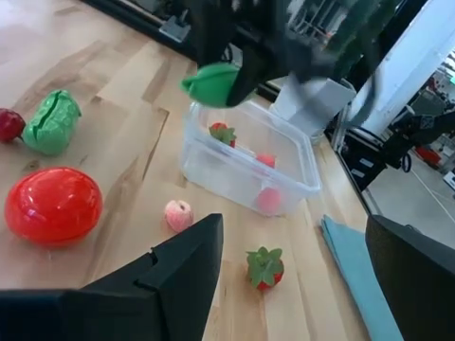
Input: In a nearest-first ordering of the strawberry at (264,266) and the red ball by distance from the camera, would placing the red ball first be correct or wrong?
Output: correct
Input: Would nudging the red ball a little to the left in the camera's view make the gap between the red ball and the gripper larger or smaller?
Output: larger
Input: If you cropped rows off the top of the photo one at a time, which of the red ball or the strawberry at (264,266) would disappear first?
Output: the red ball
Input: Loading items starting from the right side of the image, is the red ball loaded after or before the strawberry at (264,266)?
Output: after
Input: A helper must lay a rope straight from the camera to one object. Which requires the longest rope, the red ball or the strawberry at (264,266)?
Output: the strawberry
